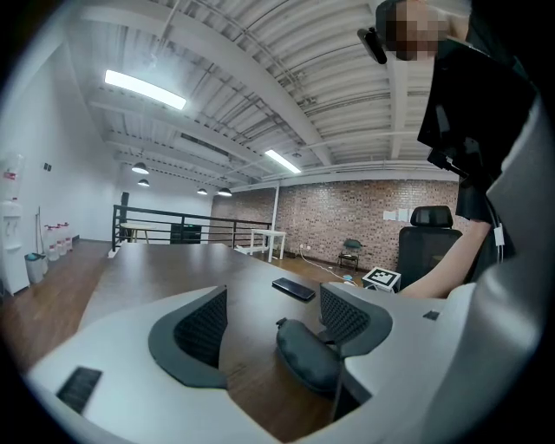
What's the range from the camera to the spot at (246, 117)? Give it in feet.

7.5 ft.

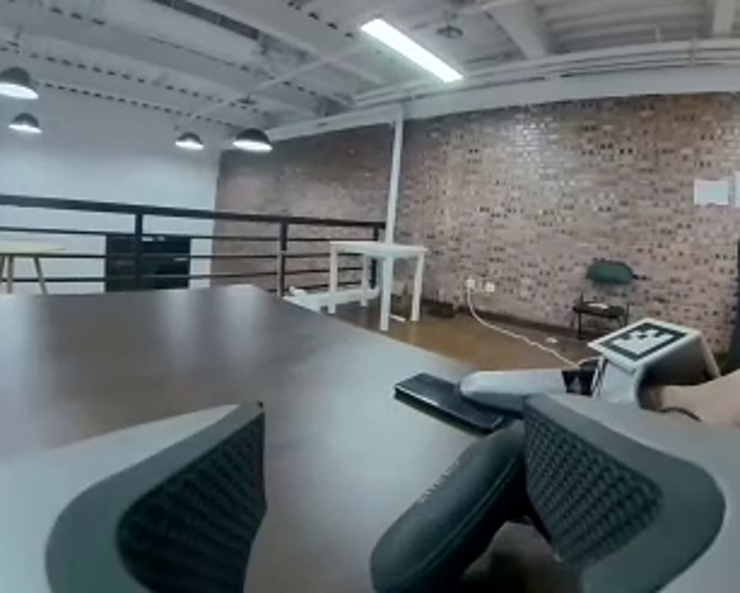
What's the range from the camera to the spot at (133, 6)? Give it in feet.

7.4 ft.

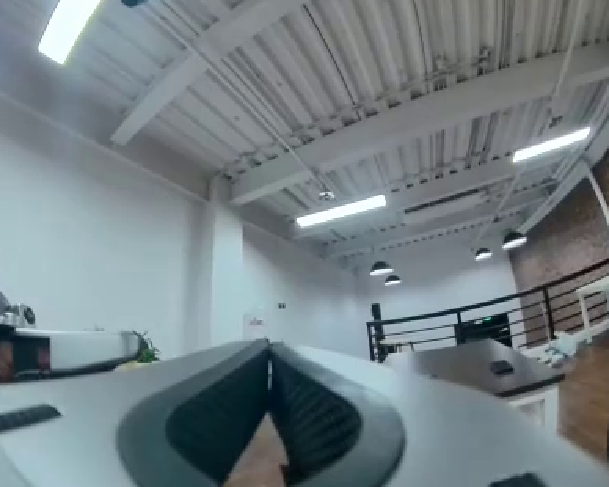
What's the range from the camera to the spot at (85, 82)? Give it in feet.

4.3 ft.

